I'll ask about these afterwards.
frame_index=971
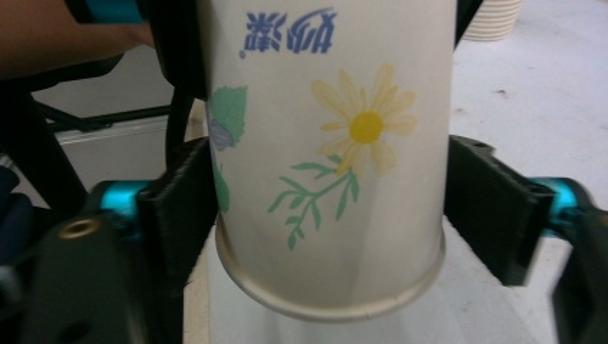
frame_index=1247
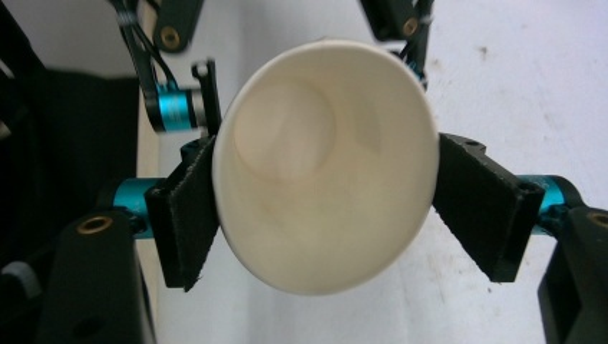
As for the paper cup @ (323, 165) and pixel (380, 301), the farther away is pixel (380, 301).
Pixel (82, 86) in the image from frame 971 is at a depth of 166.0 cm.
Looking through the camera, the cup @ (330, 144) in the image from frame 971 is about 7.1 cm away.
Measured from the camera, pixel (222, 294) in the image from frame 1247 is 17.3 cm away.
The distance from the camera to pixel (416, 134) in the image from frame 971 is 7.4 cm.
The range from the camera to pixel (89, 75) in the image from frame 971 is 31.5 cm.
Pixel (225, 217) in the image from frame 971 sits 9.2 cm from the camera.
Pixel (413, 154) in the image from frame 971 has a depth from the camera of 7.5 cm.
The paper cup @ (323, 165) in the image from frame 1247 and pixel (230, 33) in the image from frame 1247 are 15.4 cm apart.
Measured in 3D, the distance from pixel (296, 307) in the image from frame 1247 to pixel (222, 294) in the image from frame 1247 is 4.2 cm.
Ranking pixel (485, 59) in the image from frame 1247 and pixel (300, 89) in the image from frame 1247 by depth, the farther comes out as pixel (485, 59) in the image from frame 1247.
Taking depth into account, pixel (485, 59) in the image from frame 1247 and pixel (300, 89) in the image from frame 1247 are 21.4 cm apart.
